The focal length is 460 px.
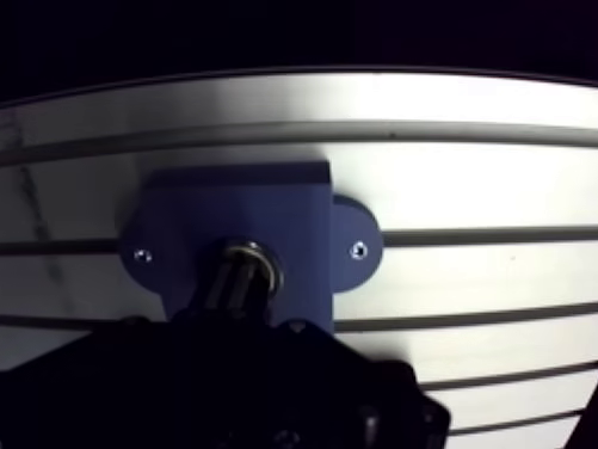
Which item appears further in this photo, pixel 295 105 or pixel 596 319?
pixel 596 319

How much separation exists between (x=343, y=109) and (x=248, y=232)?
6.1 cm

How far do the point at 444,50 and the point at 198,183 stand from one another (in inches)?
4.36

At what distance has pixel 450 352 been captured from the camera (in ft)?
0.773

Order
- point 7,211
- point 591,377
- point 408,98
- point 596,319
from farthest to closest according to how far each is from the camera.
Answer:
1. point 591,377
2. point 596,319
3. point 7,211
4. point 408,98

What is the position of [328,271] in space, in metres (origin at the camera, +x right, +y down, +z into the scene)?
(0.012, 0.019, 0.180)

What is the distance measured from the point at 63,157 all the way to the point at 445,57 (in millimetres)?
173

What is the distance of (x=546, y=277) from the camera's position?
212mm

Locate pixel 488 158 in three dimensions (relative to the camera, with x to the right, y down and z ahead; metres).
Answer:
(0.082, -0.029, 0.185)

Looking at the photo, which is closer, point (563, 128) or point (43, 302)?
point (563, 128)

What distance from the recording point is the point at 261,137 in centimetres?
18.8

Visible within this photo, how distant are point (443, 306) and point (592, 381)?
145mm

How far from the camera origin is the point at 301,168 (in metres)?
0.179

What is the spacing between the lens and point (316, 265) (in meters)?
0.178

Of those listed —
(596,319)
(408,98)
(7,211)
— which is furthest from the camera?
(596,319)

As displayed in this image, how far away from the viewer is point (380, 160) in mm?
187

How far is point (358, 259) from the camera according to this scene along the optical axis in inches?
7.72

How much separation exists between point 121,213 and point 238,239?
65 millimetres

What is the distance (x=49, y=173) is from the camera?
192mm

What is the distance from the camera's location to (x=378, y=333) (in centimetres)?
23.0

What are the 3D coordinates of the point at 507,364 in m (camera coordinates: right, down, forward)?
(0.122, 0.082, 0.240)

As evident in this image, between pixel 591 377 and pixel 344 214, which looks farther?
pixel 591 377

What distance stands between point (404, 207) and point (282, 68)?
79 mm
